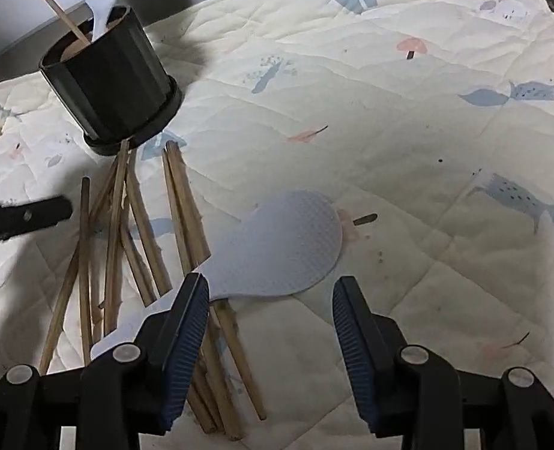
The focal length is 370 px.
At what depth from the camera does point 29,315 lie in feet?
0.800

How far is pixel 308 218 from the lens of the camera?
8.95 inches

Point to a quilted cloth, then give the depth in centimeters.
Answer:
(386,106), 26.3 centimeters

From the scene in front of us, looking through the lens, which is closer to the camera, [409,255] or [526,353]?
[526,353]

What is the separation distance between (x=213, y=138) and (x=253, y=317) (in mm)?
162

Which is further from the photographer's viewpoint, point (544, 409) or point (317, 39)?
point (317, 39)

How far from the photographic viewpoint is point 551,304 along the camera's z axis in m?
0.153

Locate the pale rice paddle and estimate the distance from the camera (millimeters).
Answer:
(284,244), 222 millimeters

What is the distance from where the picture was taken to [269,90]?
1.026ft

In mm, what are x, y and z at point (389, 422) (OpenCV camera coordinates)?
(24, 43, 68)

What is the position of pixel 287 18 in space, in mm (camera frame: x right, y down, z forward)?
(12, -222, 355)

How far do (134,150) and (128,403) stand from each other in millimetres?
291

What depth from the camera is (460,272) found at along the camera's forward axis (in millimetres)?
180

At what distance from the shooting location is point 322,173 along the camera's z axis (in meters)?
0.245

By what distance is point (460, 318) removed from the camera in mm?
167

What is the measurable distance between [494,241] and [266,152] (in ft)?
0.563

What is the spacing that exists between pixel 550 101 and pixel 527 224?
0.118m

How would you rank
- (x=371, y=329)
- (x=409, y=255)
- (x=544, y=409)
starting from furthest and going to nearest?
(x=409, y=255), (x=371, y=329), (x=544, y=409)

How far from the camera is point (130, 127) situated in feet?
1.021
